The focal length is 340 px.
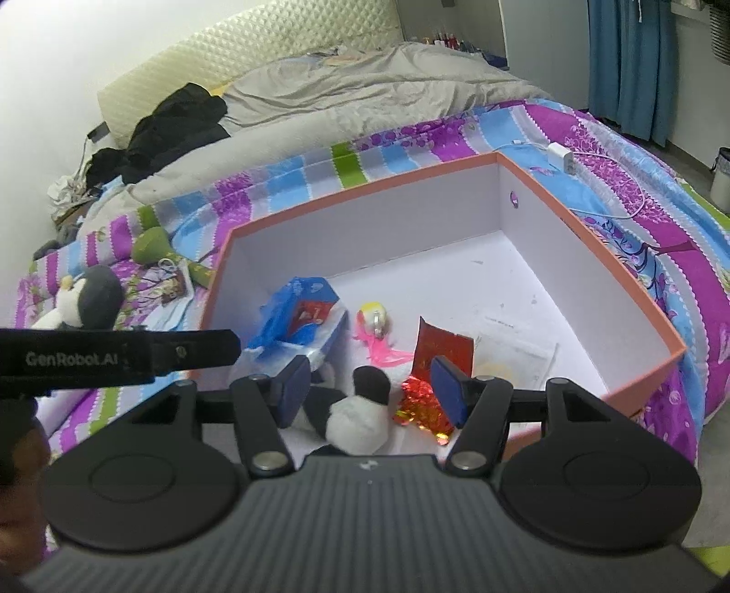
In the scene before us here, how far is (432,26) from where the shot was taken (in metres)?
1.61

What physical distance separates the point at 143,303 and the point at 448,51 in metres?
1.23

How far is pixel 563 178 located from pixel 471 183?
230 mm

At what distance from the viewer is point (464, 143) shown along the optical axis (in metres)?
0.63

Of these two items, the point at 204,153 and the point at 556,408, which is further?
the point at 204,153

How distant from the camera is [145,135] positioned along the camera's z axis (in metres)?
0.90

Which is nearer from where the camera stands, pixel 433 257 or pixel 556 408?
pixel 556 408

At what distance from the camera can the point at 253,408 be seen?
7.6 centimetres

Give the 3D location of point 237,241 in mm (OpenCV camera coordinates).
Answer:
(-163, -49, 386)

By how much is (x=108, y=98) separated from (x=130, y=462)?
2291 millimetres

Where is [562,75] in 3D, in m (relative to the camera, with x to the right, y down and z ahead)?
(1.196, -1.287, 1.577)

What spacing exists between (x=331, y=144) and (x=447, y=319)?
47.7 centimetres

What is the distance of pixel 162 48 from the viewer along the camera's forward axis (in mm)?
1320

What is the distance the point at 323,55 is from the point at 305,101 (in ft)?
1.22

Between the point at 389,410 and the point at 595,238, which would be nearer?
the point at 595,238

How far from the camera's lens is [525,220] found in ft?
1.16

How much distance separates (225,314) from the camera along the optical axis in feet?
1.05

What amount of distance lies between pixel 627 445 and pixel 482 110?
0.75 m

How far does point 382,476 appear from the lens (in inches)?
2.05

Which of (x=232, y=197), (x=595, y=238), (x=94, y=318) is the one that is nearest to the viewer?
(x=595, y=238)

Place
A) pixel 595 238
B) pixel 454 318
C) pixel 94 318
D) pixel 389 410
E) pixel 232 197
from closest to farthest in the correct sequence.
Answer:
pixel 595 238 → pixel 389 410 → pixel 454 318 → pixel 94 318 → pixel 232 197

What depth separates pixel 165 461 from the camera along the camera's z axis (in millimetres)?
49

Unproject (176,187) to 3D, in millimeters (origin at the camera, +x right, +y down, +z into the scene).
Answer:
(-450, -217, 668)
